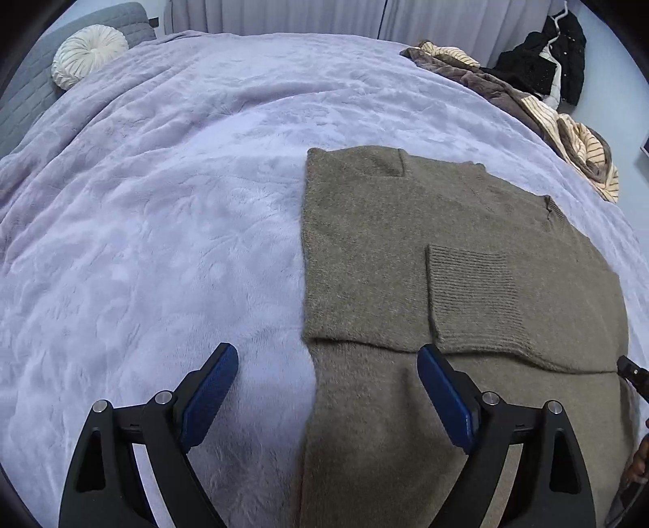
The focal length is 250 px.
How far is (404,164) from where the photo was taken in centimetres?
20.9

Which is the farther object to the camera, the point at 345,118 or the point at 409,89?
the point at 409,89

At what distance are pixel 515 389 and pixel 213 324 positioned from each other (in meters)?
0.200

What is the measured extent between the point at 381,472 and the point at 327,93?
0.388 meters

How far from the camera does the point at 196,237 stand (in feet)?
0.541

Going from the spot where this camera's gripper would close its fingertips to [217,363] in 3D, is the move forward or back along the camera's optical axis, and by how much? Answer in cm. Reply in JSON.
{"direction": "back", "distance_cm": 3.6}

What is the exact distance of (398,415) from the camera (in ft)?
0.376

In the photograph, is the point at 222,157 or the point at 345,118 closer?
the point at 222,157

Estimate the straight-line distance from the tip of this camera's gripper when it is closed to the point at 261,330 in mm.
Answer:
39

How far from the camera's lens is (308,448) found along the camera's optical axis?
10.2 centimetres

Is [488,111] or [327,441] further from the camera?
[488,111]

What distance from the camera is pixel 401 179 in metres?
0.200

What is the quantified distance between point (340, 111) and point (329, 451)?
1.067 feet

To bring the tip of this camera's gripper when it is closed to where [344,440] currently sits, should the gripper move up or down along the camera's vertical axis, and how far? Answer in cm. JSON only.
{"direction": "down", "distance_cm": 4.6}

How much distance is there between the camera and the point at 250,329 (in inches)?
5.46

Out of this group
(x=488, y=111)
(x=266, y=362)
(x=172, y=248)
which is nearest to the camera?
(x=266, y=362)

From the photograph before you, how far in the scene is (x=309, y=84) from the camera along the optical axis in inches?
11.35

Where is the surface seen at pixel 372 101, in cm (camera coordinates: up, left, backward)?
(24.1, -6.1, -27.7)

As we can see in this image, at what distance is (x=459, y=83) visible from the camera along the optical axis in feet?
1.448

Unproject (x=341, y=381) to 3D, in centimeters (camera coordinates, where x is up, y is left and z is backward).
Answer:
(-5.4, -0.7, -12.1)

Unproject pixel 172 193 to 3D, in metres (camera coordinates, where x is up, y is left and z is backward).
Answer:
(0.075, 0.137, -0.182)

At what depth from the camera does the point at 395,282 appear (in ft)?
0.507

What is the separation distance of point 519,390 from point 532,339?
43 mm

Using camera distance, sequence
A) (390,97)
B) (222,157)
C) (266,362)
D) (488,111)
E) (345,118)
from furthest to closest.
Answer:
(488,111), (390,97), (345,118), (222,157), (266,362)

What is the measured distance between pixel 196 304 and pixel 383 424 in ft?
0.423

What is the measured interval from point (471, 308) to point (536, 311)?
75 mm

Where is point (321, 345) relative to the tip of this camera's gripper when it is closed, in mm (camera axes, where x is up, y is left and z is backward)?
(-3, 3, -4)
